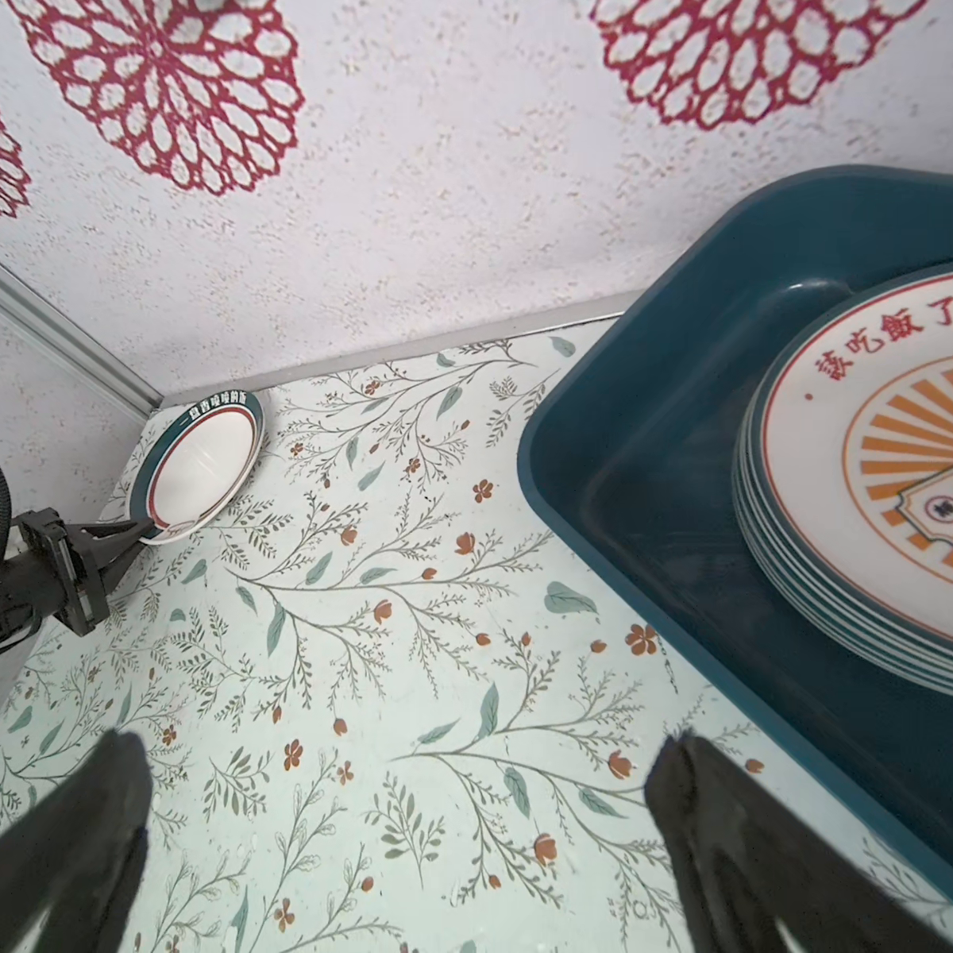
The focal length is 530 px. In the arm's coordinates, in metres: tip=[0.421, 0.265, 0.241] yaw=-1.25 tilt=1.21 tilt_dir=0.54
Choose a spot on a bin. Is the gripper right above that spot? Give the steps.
Bin: at (588, 462)
Where the gripper would land: (648, 860)
Offset right in the picture ≈ 0.022 m (as if seen from straight overhead; perspective puts the point's pixel left of the landing spot)
Offset up in the picture ≈ 0.187 m
Picture right, in the arm's axes = (cos(yaw), sin(yaw)) = (cos(-1.25), sin(-1.25)) = (0.315, -0.949)
Picture up, in the arm's axes = (-sin(yaw), cos(yaw)) = (0.949, 0.315)
Move = offset right * picture right + offset up * picture up = 0.022 * (0.315, -0.949) + 0.187 * (0.949, 0.315) = (0.184, 0.038) m
Target = tip + move = (0.421, 0.265) + (0.184, 0.038) = (0.605, 0.303) m
Distance to move = sqrt(0.184^2 + 0.038^2) = 0.188 m
Lined up (within 0.02 m)? 0.188 >= 0.02, so no
